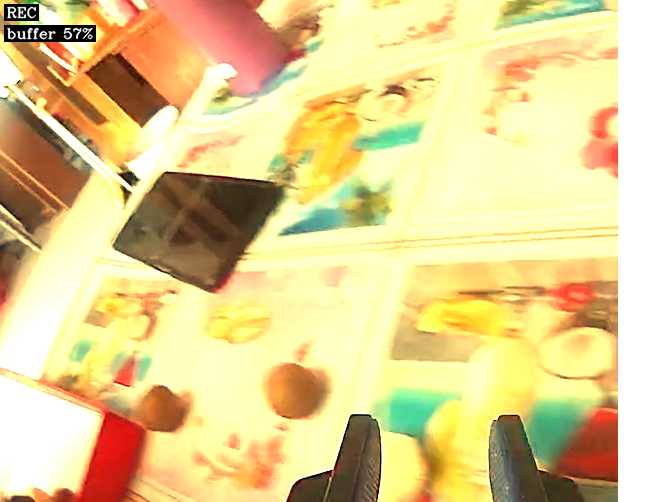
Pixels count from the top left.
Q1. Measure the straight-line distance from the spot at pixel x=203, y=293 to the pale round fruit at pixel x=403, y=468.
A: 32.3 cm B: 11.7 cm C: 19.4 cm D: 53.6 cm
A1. C

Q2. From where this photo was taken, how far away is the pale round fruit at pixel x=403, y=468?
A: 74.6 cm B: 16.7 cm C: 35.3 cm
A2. B

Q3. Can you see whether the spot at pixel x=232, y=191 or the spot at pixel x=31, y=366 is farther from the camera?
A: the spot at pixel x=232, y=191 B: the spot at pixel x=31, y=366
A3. B

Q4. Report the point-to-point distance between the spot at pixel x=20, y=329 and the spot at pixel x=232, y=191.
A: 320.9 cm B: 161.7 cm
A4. A

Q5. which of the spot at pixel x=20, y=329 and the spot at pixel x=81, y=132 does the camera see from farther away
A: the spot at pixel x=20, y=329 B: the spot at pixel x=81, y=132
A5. A

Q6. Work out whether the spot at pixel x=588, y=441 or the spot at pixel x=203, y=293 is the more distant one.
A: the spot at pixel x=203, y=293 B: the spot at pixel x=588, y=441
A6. A

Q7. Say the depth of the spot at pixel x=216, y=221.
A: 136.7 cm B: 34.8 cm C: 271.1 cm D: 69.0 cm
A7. B

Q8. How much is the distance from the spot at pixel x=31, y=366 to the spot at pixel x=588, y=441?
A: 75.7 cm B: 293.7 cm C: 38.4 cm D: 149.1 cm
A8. B

